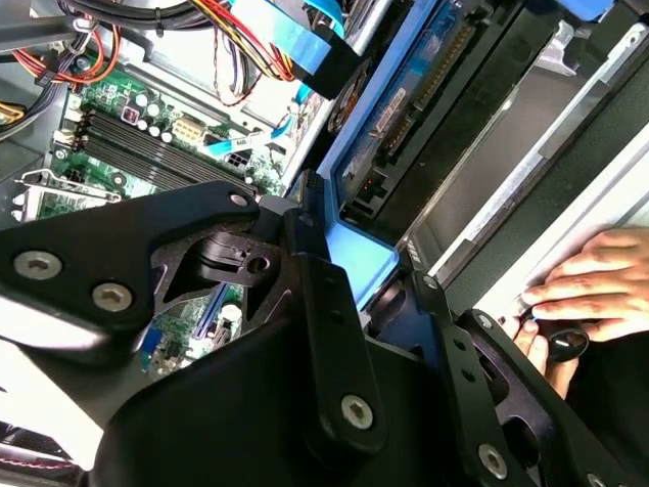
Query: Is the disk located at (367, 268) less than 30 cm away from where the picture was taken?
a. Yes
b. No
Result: a
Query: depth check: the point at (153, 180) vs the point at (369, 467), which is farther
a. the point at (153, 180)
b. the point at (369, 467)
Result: a
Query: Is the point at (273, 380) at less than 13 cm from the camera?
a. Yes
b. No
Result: a
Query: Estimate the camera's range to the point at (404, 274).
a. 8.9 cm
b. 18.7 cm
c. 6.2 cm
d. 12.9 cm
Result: d
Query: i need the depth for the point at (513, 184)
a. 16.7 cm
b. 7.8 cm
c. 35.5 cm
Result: a
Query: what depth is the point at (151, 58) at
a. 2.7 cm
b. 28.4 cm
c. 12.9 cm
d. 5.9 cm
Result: b
